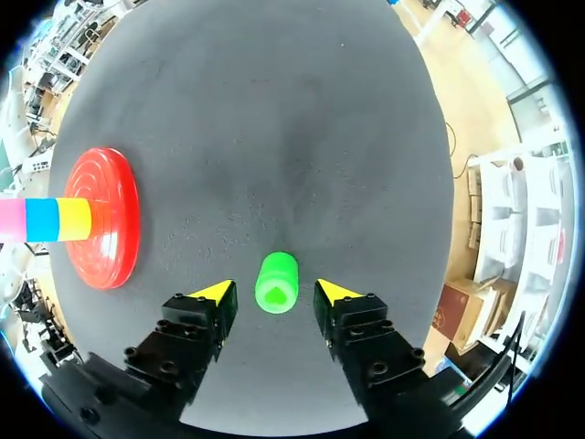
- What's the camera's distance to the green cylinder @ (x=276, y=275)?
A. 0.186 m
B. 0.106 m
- B. 0.106 m
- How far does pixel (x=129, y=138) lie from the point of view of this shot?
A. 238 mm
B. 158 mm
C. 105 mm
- B. 158 mm
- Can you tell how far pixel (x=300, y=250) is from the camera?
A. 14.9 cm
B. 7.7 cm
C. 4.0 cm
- A. 14.9 cm
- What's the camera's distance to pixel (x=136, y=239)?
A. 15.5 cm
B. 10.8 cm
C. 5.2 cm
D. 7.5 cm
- A. 15.5 cm
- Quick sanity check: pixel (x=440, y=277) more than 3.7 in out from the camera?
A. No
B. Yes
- B. Yes
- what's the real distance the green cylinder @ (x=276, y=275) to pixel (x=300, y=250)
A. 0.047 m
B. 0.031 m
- A. 0.047 m
